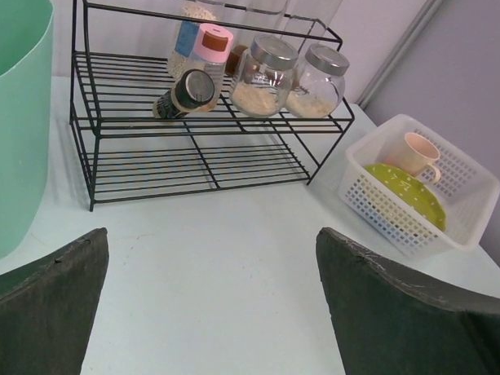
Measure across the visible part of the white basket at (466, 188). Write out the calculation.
Physical size: about 26.8 cm
Opposite edges: (353, 144), (481, 237)
Apparent size = sqrt((481 - 353)^2 + (237 - 144)^2) = 158 px
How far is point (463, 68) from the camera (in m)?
0.82
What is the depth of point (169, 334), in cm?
43.1
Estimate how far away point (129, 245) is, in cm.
49.3
